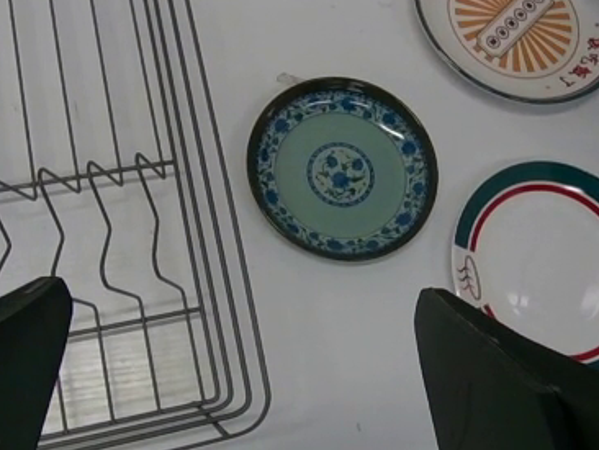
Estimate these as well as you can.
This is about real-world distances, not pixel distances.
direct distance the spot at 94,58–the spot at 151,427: 0.29 m
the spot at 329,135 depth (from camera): 0.52 m
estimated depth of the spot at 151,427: 0.43 m
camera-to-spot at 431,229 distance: 0.51 m
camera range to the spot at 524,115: 0.56 m
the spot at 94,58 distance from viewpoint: 0.50 m
